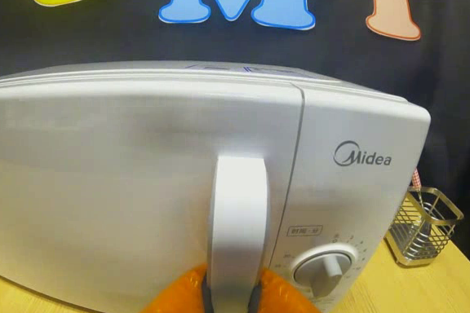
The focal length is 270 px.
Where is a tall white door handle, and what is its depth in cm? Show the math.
Location: (238, 218)
Endpoints: (209, 245), (263, 248)
Apparent size = √((263 − 209)² + (248 − 245)²) = 54 px
True size ≈ 2.1 cm
Depth = focal length × true size ÷ apparent size = 270 × 2.1 ÷ 54 = 10.5 cm
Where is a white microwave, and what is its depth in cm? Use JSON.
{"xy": [94, 186], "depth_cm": 11.8}
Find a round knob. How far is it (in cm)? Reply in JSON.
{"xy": [323, 269], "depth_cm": 13.2}
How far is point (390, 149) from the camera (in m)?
0.109
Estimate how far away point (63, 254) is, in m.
0.145
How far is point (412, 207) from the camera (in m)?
0.317
